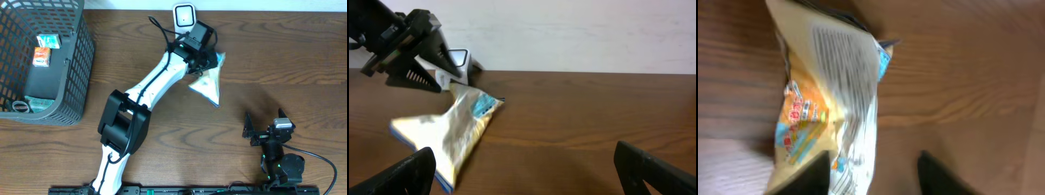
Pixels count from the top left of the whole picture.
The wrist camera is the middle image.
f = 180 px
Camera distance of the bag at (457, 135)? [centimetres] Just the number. 31.8
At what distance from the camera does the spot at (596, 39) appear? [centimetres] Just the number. 54.0
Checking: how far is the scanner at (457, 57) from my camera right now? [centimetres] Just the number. 51.4
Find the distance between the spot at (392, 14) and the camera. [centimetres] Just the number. 21.5
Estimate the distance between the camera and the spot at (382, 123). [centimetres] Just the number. 38.1
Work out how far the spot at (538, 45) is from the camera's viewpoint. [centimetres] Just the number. 56.3
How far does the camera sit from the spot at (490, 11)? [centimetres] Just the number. 52.3
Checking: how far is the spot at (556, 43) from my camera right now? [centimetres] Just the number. 55.7
